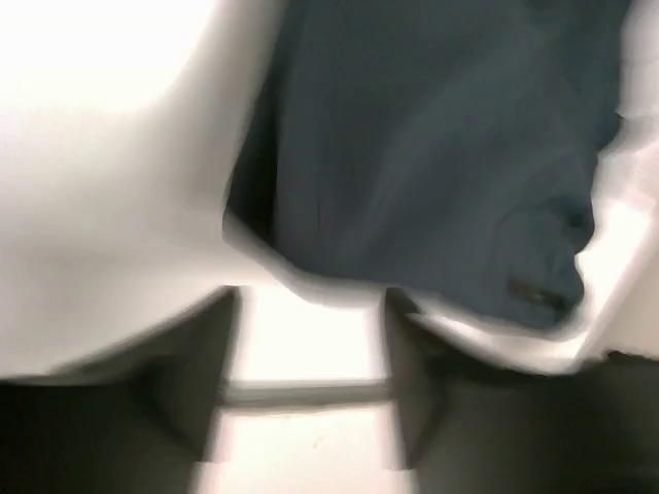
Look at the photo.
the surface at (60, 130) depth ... 212 millimeters
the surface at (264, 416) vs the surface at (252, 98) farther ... The surface at (264, 416)
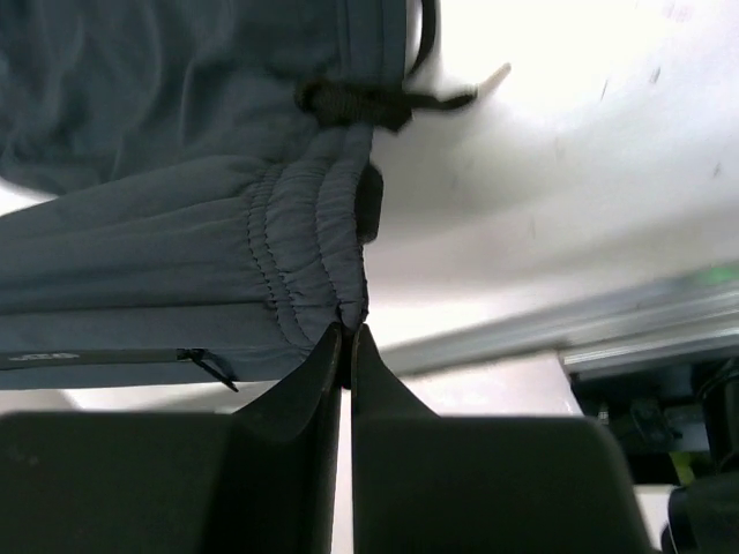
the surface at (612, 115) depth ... 224 millimeters
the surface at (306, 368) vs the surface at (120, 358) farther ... The surface at (120, 358)
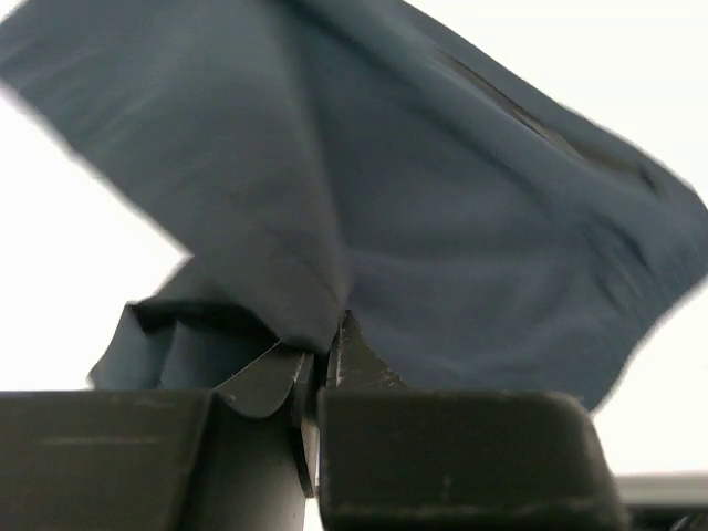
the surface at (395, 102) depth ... 239 millimeters
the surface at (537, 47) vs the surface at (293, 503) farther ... The surface at (537, 47)
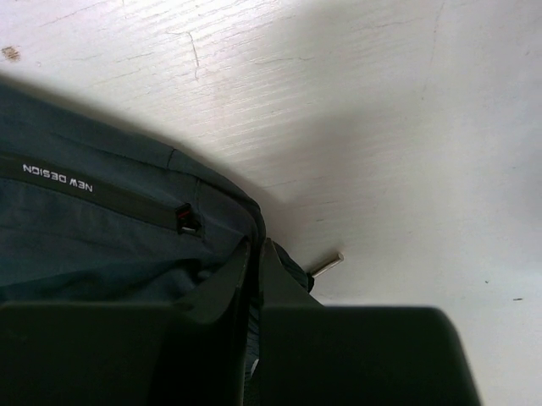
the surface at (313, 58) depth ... 121 millimeters
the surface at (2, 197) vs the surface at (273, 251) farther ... The surface at (2, 197)
